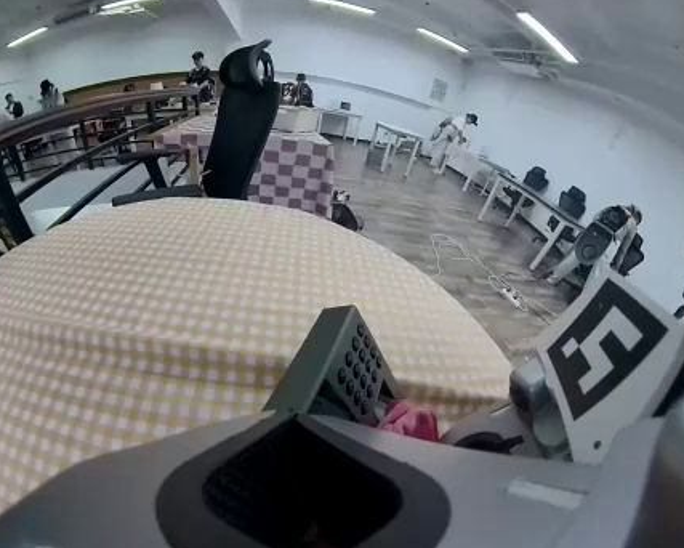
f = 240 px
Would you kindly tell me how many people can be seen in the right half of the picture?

There are two people in the right half of the picture.

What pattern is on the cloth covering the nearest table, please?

Yellow and white checks

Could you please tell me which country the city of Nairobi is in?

Nairobi is in Kenya.

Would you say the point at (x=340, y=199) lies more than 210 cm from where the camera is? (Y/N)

Y

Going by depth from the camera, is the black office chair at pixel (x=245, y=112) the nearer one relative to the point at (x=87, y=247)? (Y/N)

N

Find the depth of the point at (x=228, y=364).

21.2 cm

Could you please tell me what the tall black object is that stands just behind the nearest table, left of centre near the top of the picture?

A high-backed office chair

